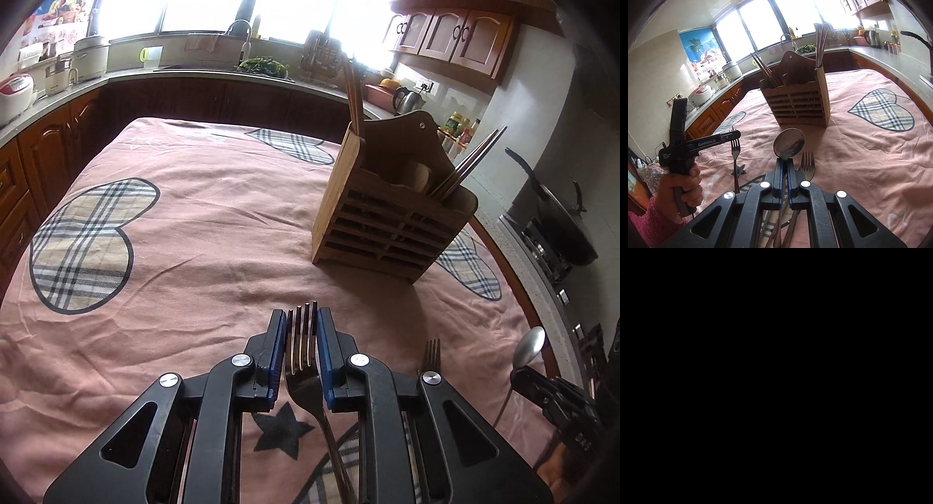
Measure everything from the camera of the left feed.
Which one is deeper in the image, the surface at column 243, row 169 or the wooden holder at pixel column 391, row 225?
Answer: the surface at column 243, row 169
Determine the additional camera distance of the surface at column 226, row 80 over the fork at pixel column 303, row 362. Roughly is fine.
Answer: 82 centimeters
Give the depth of the surface at column 124, row 360 relative to the camera. Roughly is fine.
Answer: 13 centimeters
Is the surface at column 377, row 446 more than 3 centimeters from where the picture was taken? True or false?
Answer: true
Say the depth of the pink cloth at pixel column 193, row 241. Roughly is fine.
Answer: 23 centimeters
For my depth test, please say which of the surface at column 107, row 305 and the surface at column 300, row 91 is the farther object.
Answer: the surface at column 300, row 91
